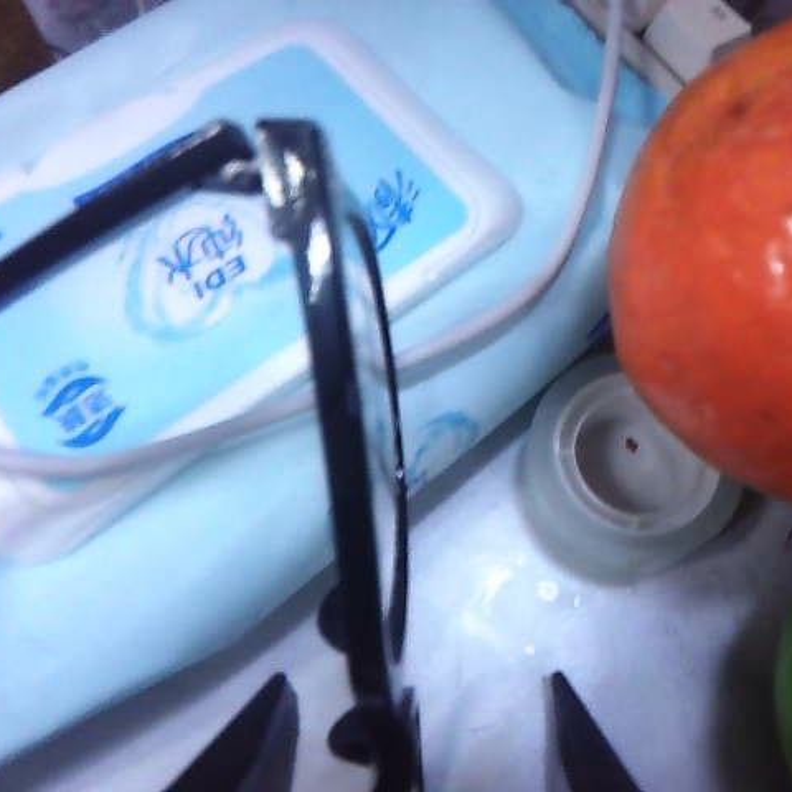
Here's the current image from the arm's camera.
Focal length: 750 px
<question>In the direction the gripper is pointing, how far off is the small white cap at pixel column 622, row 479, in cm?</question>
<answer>Approx. 6.8cm.</answer>
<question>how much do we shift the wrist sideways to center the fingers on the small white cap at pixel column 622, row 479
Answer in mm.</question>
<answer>36mm right.</answer>
